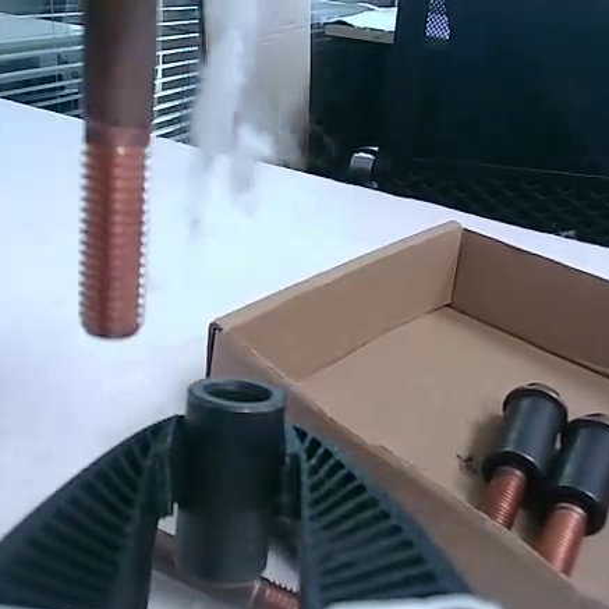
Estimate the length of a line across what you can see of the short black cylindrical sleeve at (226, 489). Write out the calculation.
True size ≈ 4.2 cm
Edge pixels: (215, 587), (240, 379)
Size in the image = sqrt((240 - 215)^2 + (587 - 379)^2) = 209 px
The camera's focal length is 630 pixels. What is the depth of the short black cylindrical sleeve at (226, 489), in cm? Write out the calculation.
Distance from the camera = focal length * true size / size in the image = 630 * 4.2 / 209 = 12.7 cm
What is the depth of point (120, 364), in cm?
26.4
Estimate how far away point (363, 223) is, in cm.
42.5
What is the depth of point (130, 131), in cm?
9.8
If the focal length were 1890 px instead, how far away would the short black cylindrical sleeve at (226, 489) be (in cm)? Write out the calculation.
Distance from the camera = focal length * true size / size in the image = 1890 * 4.2 / 209 = 38.0 cm
